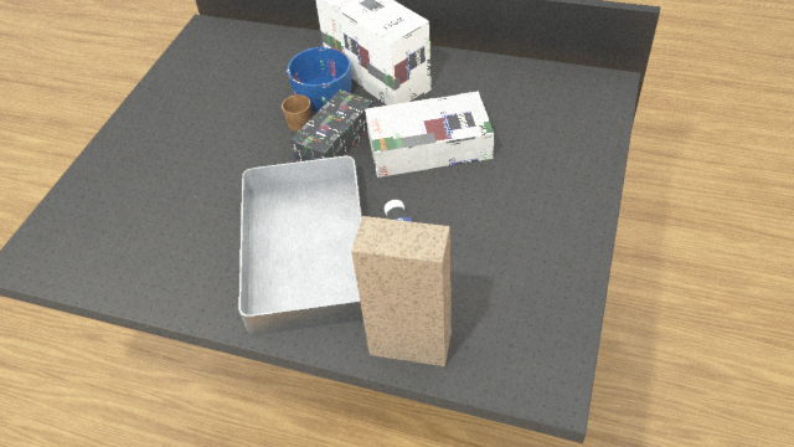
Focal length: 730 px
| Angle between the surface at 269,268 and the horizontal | 0 deg |
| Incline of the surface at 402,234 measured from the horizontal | 0 deg |
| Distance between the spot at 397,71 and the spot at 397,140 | 5.7 inches |
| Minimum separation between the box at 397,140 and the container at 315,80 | 3.4 inches |
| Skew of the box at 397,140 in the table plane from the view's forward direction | 85 deg |
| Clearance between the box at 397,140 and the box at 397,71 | 1.8 inches |
